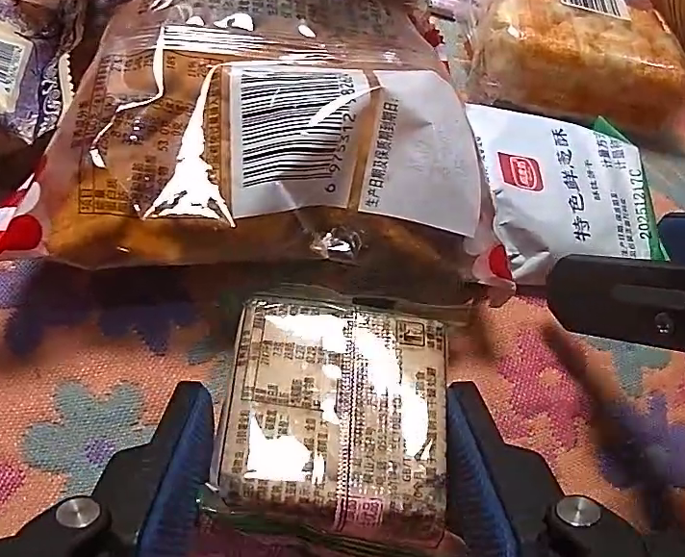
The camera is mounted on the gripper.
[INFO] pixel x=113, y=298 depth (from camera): 6 in
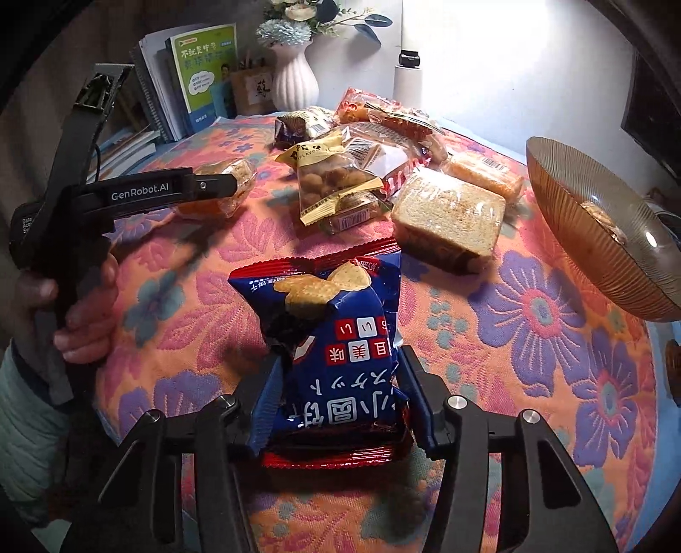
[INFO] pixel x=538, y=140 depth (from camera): 8 in
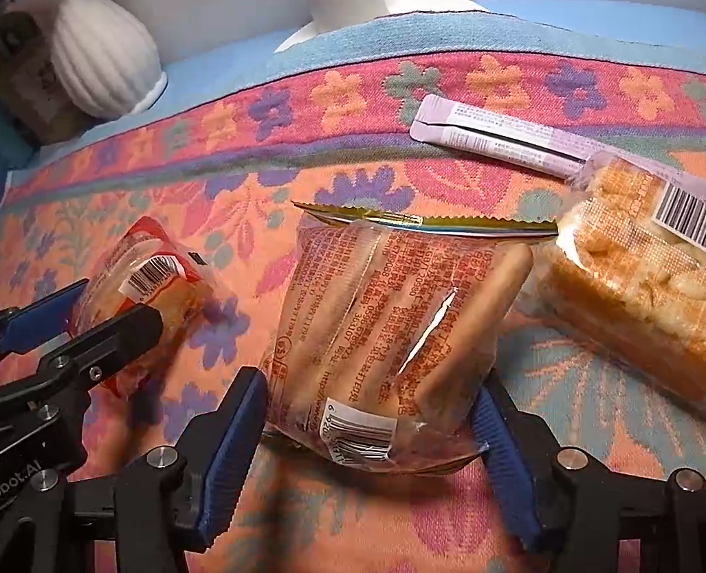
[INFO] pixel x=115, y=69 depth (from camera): 11 in
